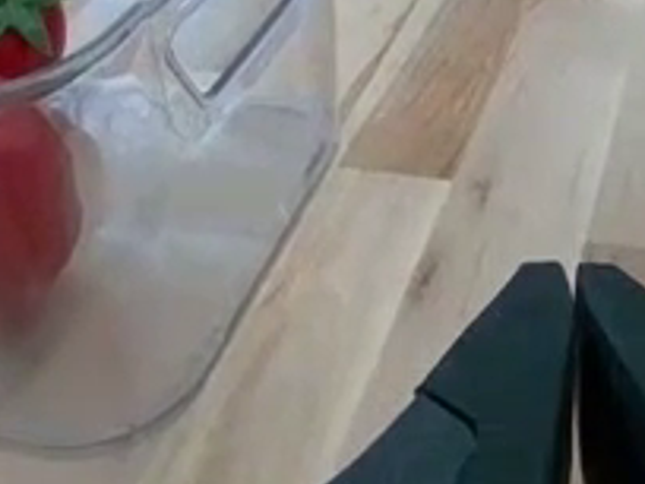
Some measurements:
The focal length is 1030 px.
distance the point at (x=64, y=238) and the point at (x=491, y=20)
1. 9.2 centimetres
2. 18.1 centimetres
3. 6.6 centimetres
4. 12.9 centimetres
2.
Are the camera and the point at (x=45, y=185) separated by more than 50 centimetres?
1. No
2. Yes
1.
Need to know if the point at (x=14, y=260) is further from the camera than the point at (x=431, y=20).
1. No
2. Yes
1.
